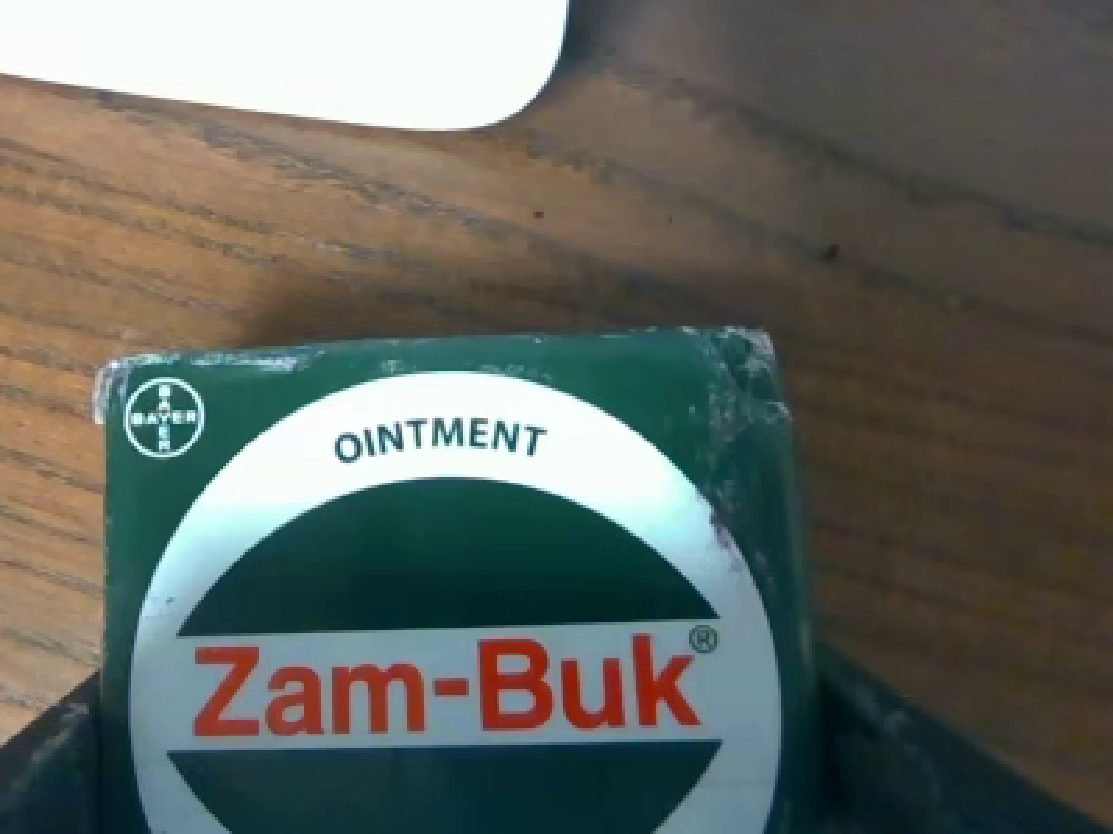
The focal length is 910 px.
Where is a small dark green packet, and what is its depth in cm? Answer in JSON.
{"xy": [458, 676], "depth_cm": 7.8}
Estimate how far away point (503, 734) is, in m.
0.077
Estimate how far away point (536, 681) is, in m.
0.077
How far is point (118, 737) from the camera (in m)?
0.078
